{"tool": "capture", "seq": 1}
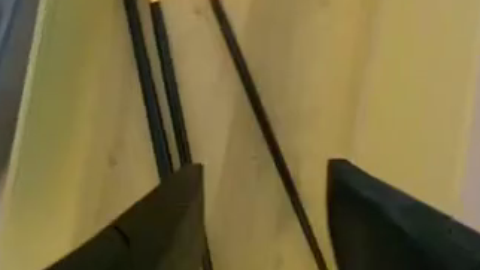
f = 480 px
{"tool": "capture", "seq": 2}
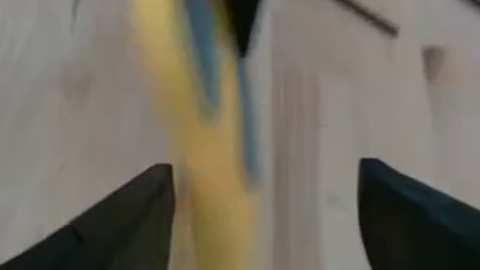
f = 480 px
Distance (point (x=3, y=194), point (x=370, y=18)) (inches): 8.6
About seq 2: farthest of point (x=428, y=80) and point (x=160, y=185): point (x=428, y=80)
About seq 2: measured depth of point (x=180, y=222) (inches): 8.9
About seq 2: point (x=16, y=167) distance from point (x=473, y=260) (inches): 7.8
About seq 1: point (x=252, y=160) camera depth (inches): 8.1
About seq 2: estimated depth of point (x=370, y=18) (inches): 11.3
